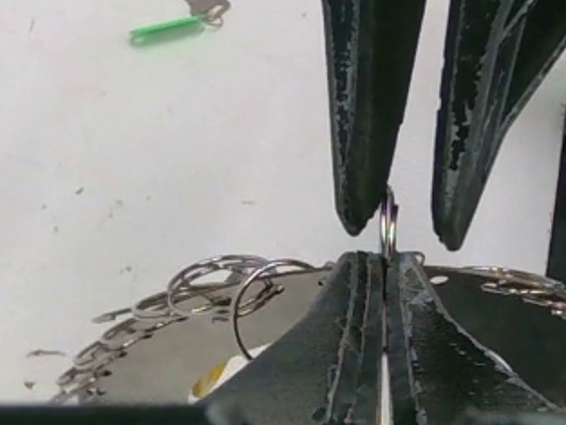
farther of the spot at pixel (2,212) and the spot at pixel (494,122):
the spot at pixel (2,212)
farther of the spot at pixel (492,143) and the spot at pixel (123,167):
the spot at pixel (123,167)
farther of the spot at pixel (443,169) and the spot at pixel (116,28):
the spot at pixel (116,28)
the spot at pixel (550,170) camera depth:
45.0 cm
